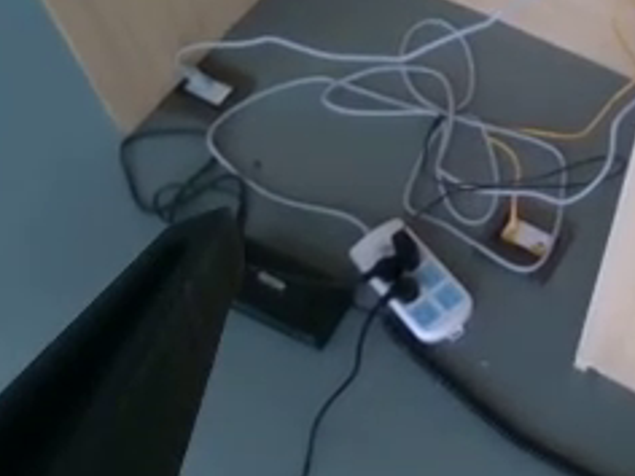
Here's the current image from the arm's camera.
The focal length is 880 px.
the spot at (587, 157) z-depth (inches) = 42
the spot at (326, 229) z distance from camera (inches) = 42
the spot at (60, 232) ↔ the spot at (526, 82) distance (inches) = 23
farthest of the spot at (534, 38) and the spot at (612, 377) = spot at (534, 38)
